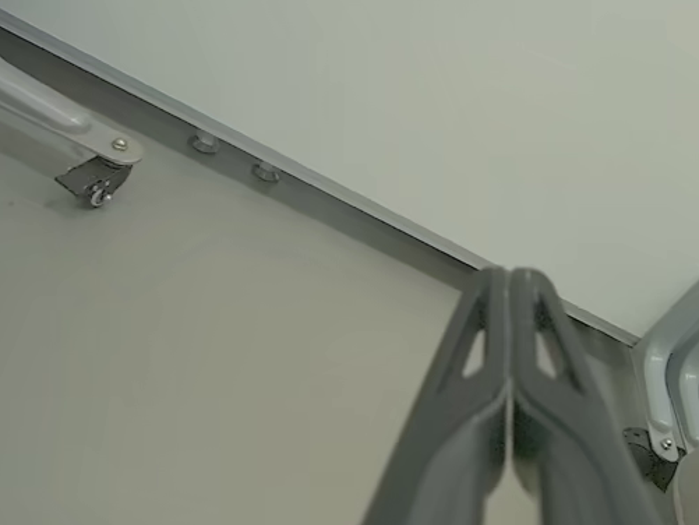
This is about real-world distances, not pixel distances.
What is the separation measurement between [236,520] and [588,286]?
553 millimetres

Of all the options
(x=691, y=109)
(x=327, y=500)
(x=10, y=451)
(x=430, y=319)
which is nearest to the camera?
(x=10, y=451)

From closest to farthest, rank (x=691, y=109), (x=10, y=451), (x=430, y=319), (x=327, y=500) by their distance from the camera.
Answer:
1. (x=10, y=451)
2. (x=327, y=500)
3. (x=691, y=109)
4. (x=430, y=319)

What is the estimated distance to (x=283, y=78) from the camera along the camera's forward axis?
0.821 metres

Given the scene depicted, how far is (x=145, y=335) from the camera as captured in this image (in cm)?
71.7

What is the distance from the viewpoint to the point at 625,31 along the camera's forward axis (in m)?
0.712

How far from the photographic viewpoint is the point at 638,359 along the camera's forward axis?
93.5 centimetres

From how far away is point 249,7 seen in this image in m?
0.778

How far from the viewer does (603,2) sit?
699 millimetres

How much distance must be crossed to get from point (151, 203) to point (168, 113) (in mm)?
183

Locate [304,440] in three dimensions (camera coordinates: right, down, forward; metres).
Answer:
(-0.041, 0.176, 0.701)

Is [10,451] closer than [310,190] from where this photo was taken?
Yes

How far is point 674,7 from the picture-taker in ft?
2.248

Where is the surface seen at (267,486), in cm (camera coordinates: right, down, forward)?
(-7.2, 20.4, 65.2)

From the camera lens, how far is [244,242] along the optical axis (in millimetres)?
865

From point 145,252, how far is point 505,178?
1.388ft

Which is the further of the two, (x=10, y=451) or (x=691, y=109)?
(x=691, y=109)

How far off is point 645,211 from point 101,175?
63.6 cm

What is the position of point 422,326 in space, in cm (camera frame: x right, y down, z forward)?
(9.5, 8.2, 89.0)

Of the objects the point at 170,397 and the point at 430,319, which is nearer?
the point at 170,397

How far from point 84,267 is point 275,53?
0.305 metres

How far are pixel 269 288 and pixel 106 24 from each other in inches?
13.55

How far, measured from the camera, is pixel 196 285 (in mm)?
785
